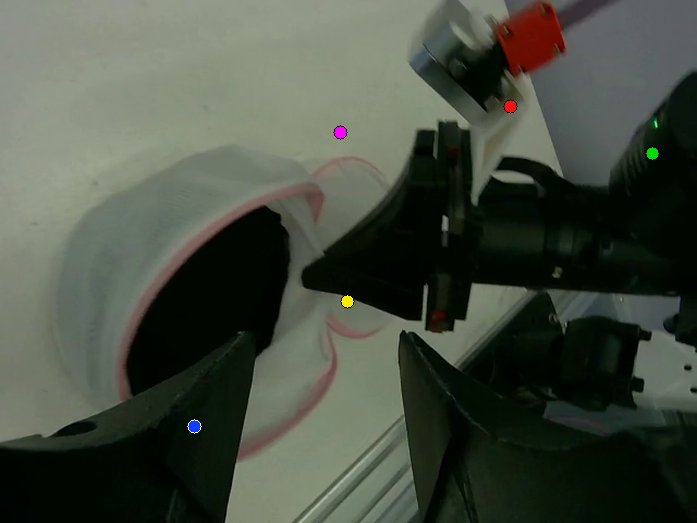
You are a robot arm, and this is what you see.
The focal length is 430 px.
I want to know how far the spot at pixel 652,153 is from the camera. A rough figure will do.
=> 149 millimeters
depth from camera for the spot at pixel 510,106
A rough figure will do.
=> 165 millimeters
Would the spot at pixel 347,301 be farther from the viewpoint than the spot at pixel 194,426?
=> Yes
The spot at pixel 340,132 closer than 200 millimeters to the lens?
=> No
